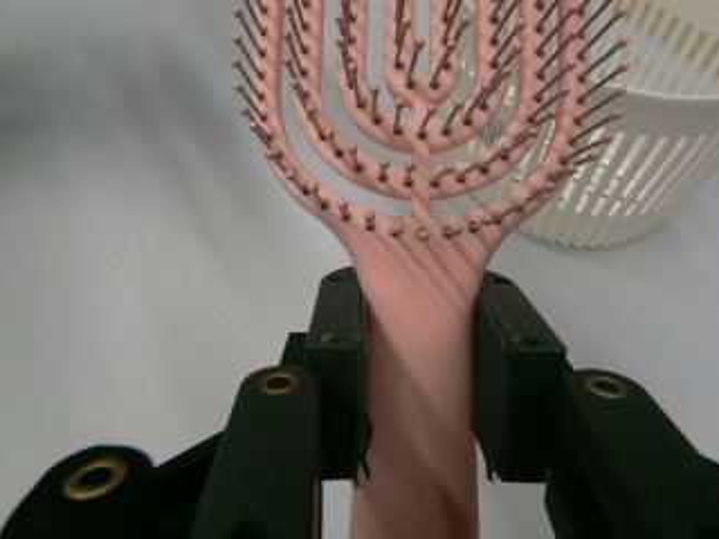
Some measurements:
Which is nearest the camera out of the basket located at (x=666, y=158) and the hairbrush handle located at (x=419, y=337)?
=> hairbrush handle
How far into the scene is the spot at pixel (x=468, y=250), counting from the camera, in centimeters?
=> 7.9
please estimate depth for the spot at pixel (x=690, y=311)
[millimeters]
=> 235
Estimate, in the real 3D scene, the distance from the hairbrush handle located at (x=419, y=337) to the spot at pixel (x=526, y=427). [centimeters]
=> 2.1
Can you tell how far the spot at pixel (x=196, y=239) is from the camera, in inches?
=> 10.5
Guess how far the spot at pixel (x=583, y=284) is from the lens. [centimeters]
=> 24.5
